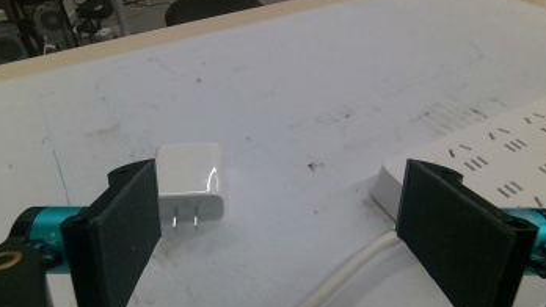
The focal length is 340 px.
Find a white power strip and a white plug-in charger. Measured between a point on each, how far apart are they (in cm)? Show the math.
White power strip: at (516, 154), depth ≈ 23.4 cm
White plug-in charger: at (187, 163), depth ≈ 22.3 cm
Gap in the image plane ≈ 22.6 cm
Depth gap = 23.4 - 22.3 = 1.1 cm
Total distance = √(gap in the image plane² + depth gap²) = √(22.6² + 1.1²) = 22.6 cm
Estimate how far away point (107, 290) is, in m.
0.072
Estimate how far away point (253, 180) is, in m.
0.251
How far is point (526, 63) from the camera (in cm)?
38.0
